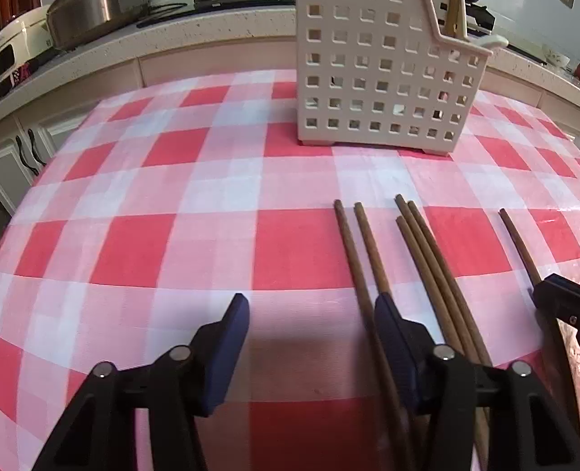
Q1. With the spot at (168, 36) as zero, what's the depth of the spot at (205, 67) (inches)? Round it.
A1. approximately 2 in

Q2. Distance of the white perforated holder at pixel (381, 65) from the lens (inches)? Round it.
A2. approximately 6 in

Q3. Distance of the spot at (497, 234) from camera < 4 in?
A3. nope

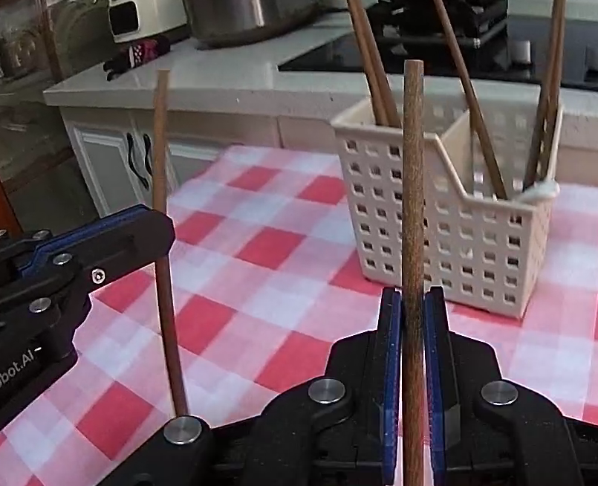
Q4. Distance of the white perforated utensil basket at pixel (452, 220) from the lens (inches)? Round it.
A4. approximately 12 in

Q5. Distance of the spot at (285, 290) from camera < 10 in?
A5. nope

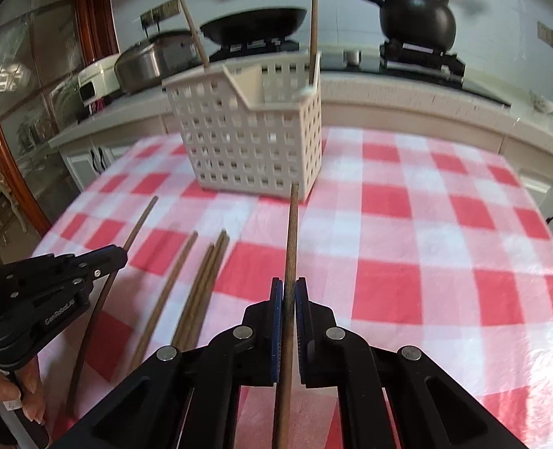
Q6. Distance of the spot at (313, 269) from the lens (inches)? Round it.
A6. approximately 8 in

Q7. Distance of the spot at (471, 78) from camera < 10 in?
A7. nope

